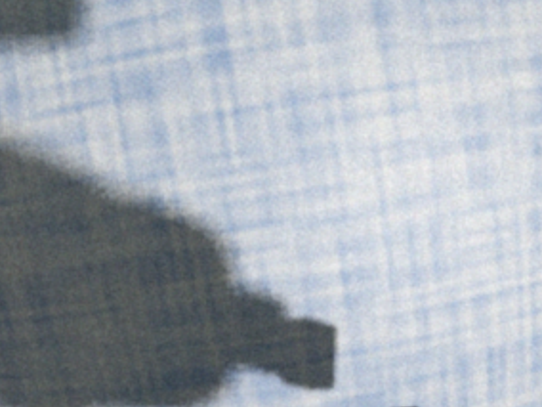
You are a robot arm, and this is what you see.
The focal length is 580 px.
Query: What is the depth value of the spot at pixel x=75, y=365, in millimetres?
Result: 177
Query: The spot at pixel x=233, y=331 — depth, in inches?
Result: 7.0
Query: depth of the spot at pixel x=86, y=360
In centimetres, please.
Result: 17.6
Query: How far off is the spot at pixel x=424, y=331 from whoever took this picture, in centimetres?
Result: 18.0
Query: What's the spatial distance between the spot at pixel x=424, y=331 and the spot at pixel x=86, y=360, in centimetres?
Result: 10.9
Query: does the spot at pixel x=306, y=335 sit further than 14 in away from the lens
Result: no
